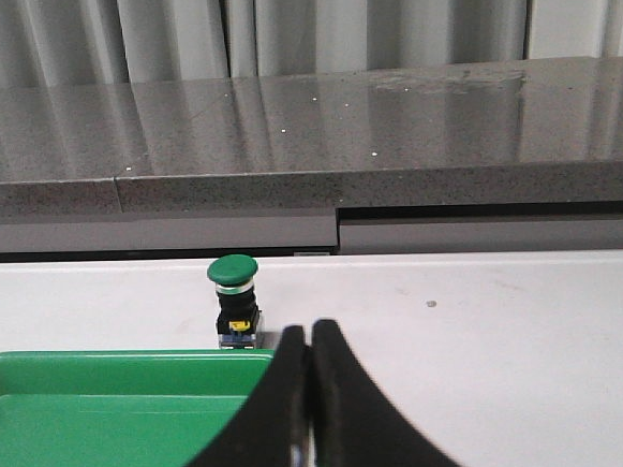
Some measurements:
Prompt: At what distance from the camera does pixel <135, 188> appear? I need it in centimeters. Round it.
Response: 54 centimeters

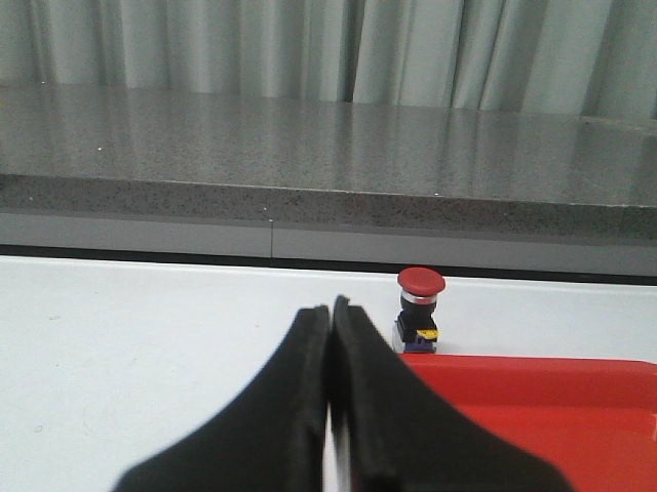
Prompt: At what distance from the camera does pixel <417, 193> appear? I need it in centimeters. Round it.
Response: 54 centimeters

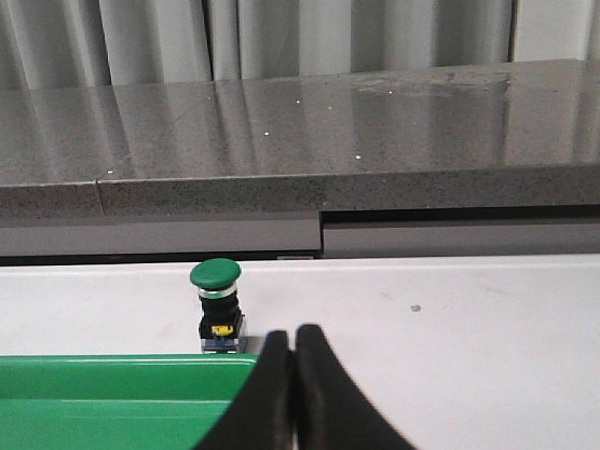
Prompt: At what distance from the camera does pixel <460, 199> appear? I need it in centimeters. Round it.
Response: 51 centimeters

